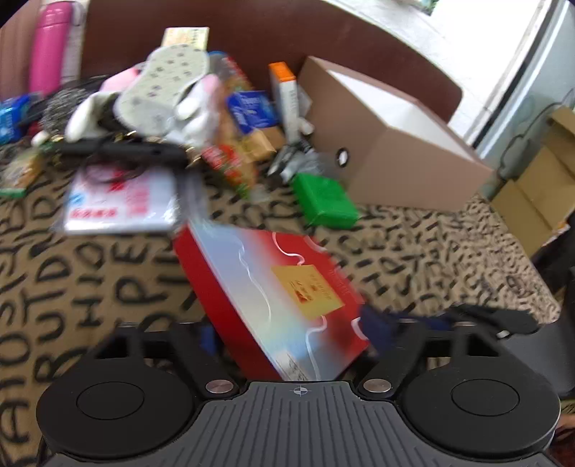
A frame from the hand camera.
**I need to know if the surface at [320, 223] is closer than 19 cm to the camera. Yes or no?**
no

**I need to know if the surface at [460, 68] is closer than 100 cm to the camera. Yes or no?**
yes

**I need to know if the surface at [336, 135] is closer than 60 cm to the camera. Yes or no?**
yes

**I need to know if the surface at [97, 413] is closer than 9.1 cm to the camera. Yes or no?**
yes

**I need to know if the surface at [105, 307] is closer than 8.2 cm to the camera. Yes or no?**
no

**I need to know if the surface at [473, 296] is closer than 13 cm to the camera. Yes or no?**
no

